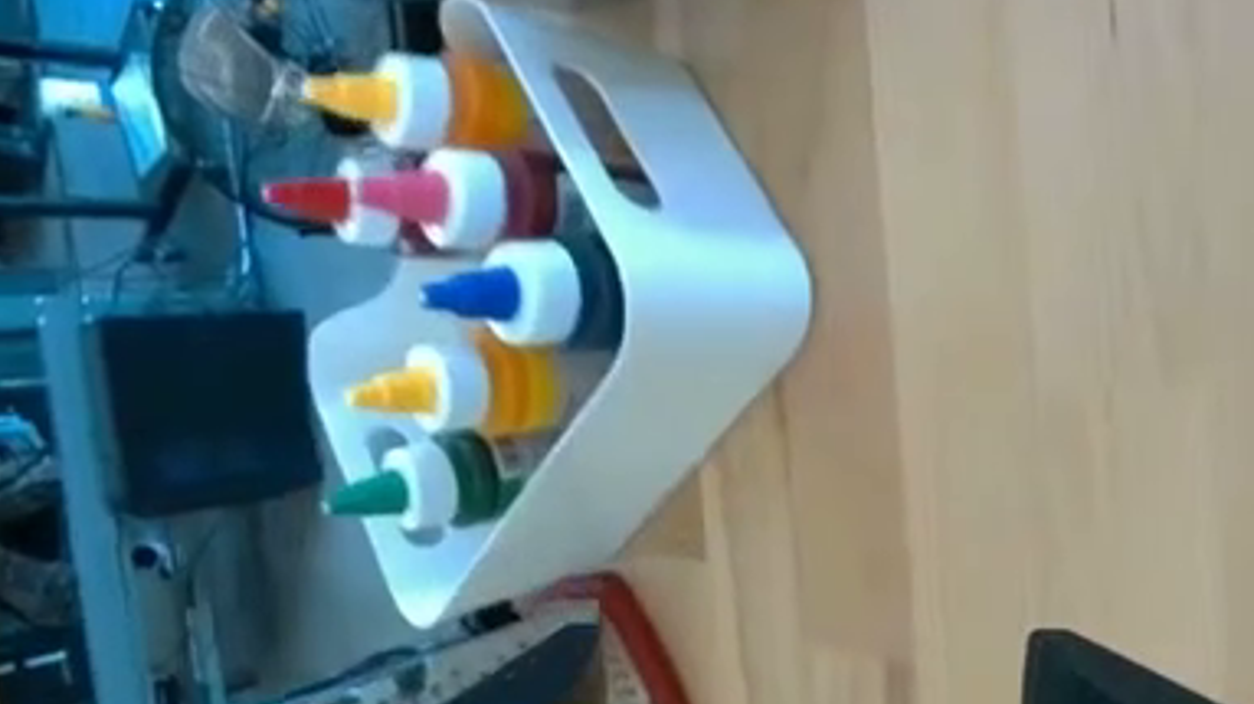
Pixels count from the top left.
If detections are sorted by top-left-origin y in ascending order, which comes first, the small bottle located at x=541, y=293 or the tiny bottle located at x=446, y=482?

the small bottle

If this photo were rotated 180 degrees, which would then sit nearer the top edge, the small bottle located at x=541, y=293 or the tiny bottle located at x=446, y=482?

the tiny bottle

